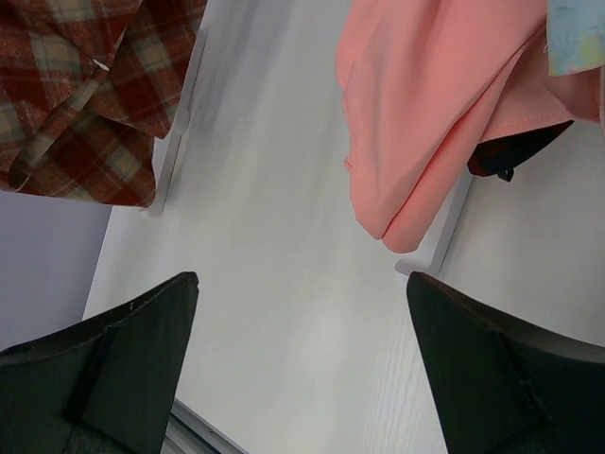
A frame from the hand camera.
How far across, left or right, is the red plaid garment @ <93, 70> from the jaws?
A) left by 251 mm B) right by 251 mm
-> A
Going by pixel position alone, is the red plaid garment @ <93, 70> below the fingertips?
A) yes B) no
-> B
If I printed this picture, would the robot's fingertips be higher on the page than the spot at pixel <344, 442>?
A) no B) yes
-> B
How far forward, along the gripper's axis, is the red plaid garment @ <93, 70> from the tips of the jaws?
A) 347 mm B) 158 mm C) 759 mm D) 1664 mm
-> A
